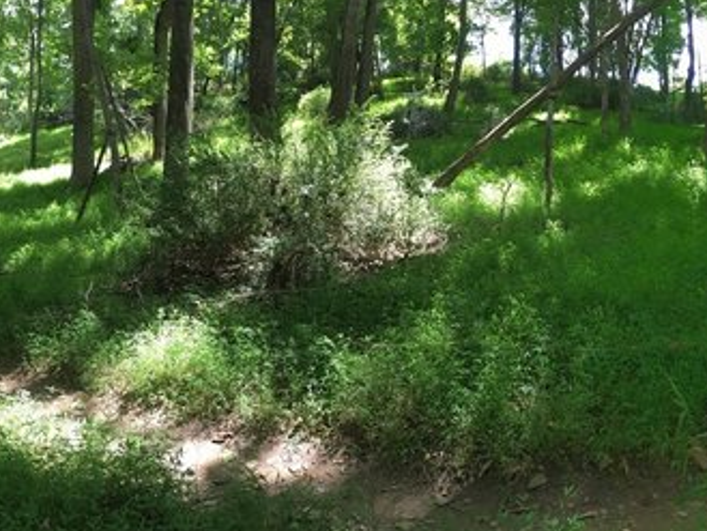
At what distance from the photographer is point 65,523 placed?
16.1 feet

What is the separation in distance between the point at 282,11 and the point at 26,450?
29346 millimetres

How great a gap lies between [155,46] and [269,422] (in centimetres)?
1448

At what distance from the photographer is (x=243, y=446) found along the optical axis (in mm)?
7023

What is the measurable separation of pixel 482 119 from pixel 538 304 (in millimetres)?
13096

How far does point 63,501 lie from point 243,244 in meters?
5.24

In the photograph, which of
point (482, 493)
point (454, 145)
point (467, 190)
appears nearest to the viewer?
point (482, 493)

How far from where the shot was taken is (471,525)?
5.80 m

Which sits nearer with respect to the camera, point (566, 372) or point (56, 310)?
point (566, 372)

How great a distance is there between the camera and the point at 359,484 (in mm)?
6360

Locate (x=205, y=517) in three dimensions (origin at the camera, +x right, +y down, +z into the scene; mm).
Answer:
(-702, 1192, 4804)

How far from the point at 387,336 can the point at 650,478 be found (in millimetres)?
2343

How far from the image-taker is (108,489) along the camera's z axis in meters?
5.23

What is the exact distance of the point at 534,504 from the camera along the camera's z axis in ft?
19.6

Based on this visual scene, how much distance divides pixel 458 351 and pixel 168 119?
29.3ft

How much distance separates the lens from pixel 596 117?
882 inches

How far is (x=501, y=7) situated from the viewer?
35478mm

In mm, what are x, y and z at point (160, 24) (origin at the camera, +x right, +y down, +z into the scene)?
(-3899, -4858, 20509)

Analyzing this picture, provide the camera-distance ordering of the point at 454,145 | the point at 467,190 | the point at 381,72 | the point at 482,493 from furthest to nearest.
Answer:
the point at 381,72, the point at 454,145, the point at 467,190, the point at 482,493

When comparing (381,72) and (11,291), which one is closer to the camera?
(11,291)

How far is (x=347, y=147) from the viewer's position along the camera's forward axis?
10.4m

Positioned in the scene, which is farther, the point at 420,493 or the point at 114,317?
the point at 114,317

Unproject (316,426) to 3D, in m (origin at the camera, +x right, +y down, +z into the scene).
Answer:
(-0.25, 1.10, 6.94)
